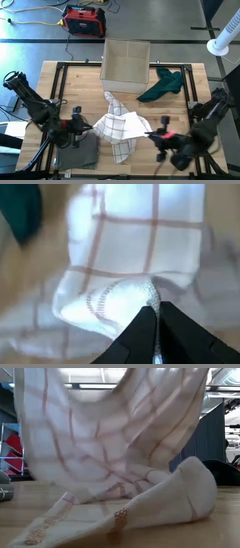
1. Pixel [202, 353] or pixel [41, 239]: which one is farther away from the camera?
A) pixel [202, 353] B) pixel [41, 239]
B
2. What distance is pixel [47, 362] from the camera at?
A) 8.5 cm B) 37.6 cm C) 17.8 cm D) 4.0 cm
B
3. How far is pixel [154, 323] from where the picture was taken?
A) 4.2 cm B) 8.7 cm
B
